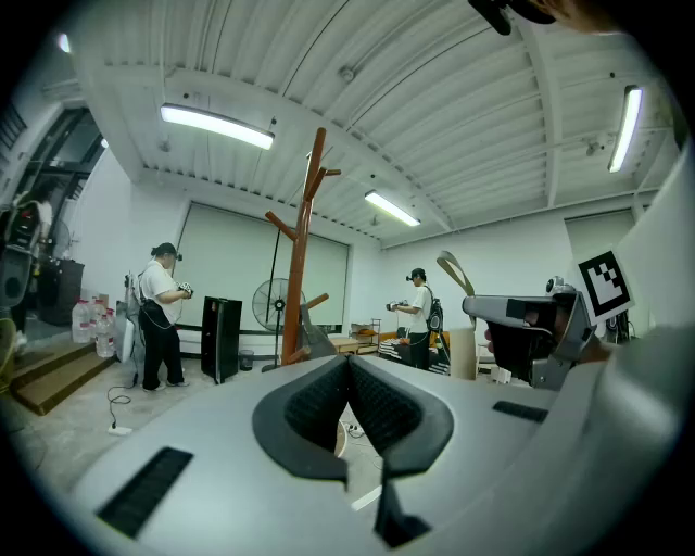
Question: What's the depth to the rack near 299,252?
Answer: 1.4 ft

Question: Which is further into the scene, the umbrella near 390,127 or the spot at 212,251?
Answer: I'd need a view that shows the umbrella, and this one doesn't.

